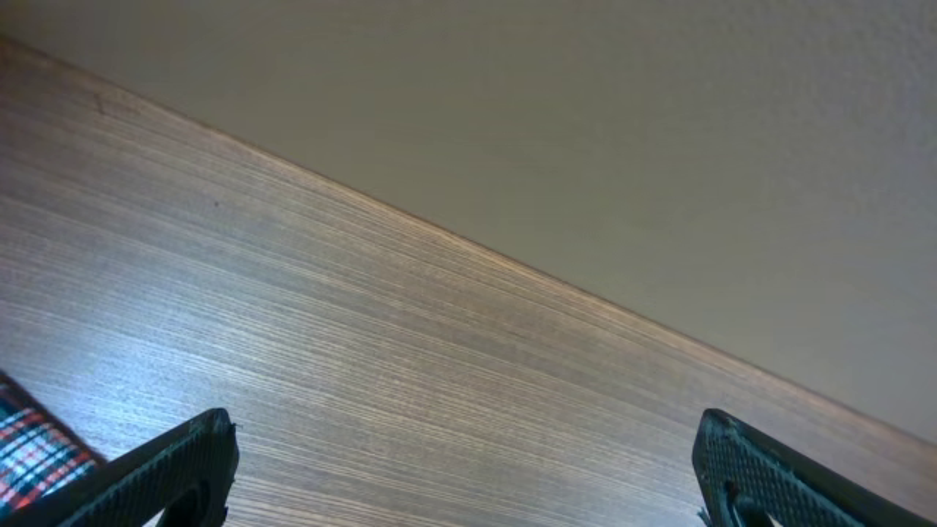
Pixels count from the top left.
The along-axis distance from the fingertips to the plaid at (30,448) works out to 13.8 centimetres.
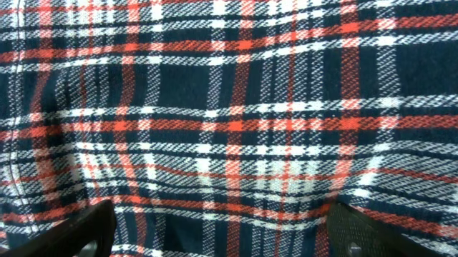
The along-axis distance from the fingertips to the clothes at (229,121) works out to 0.5 centimetres.
